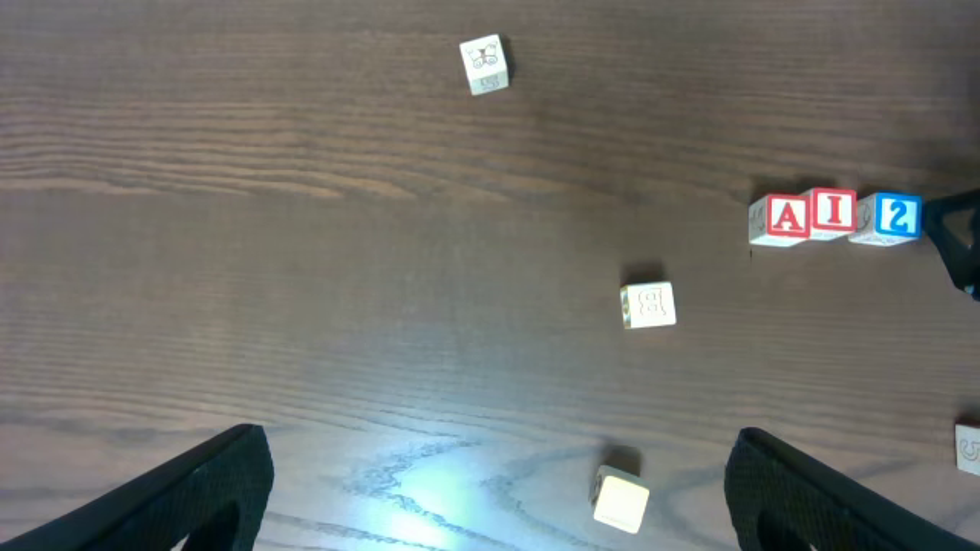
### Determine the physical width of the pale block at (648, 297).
It's about 0.035 m across.

